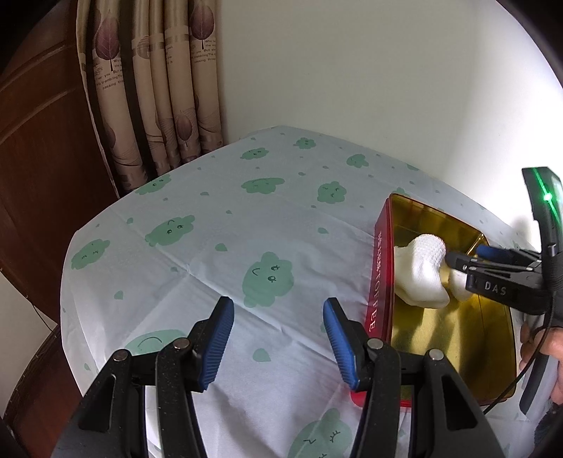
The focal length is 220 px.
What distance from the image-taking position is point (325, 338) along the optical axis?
16.2cm

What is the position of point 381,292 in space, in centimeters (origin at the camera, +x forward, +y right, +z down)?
(16.4, 8.7, 4.2)

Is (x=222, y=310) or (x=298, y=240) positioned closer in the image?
(x=222, y=310)

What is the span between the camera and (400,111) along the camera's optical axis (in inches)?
14.12

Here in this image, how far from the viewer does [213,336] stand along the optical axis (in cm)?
7.9

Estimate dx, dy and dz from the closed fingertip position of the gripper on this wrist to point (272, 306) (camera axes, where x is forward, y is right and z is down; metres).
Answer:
(0.048, -0.004, 0.019)

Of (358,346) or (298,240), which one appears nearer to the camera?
(358,346)

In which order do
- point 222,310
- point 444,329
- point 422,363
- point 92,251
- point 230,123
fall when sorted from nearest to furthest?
point 422,363 → point 222,310 → point 444,329 → point 92,251 → point 230,123

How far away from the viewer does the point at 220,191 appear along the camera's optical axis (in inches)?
11.87

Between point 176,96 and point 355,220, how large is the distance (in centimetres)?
62.6

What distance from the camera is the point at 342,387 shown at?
0.443ft

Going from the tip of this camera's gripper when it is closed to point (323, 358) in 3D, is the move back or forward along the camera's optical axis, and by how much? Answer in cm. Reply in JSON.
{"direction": "forward", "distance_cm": 2.0}

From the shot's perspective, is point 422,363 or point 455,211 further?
point 455,211

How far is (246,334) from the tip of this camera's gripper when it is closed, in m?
0.054

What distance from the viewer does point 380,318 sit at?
0.145 metres

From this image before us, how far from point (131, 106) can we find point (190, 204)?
46.1 cm

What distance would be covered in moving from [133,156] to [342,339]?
0.662m

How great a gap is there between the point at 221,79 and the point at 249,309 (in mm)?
731

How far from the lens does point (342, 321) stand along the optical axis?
8.9 cm

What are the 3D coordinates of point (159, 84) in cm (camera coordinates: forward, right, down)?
(42.9, -34.1, -45.8)

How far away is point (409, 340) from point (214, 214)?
26.4 centimetres

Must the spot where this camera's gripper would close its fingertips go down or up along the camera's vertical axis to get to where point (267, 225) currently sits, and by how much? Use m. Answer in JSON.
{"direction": "up", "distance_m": 0.055}

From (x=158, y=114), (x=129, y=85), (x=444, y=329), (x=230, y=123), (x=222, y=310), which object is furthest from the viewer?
(x=230, y=123)

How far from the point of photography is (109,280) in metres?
0.178

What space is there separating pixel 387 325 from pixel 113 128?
0.677 meters

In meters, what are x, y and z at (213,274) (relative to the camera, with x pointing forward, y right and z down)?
(0.198, -0.060, 0.031)

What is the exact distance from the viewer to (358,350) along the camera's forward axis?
7.1 centimetres
